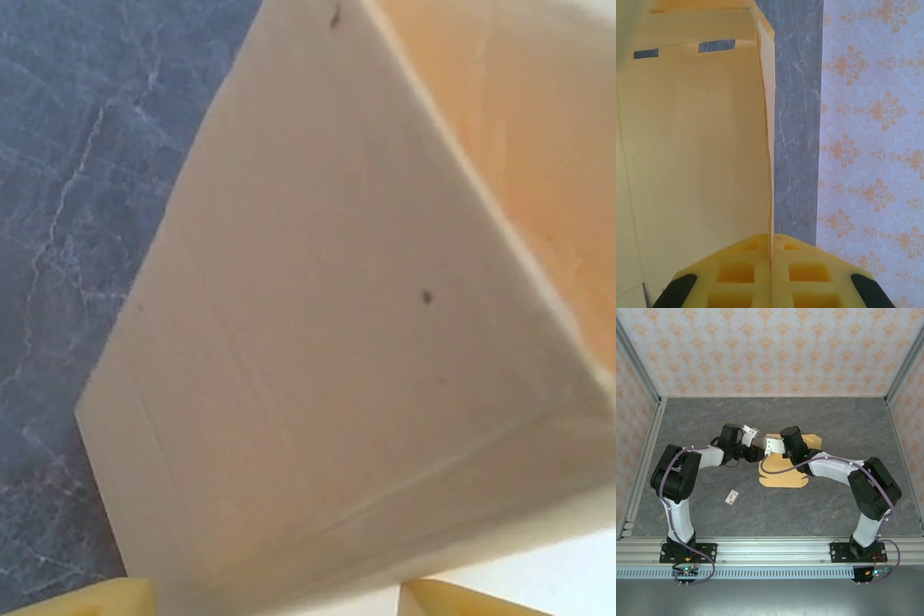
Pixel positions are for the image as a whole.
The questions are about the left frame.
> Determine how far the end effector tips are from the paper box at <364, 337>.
Around 1.8 inches, I'd say.
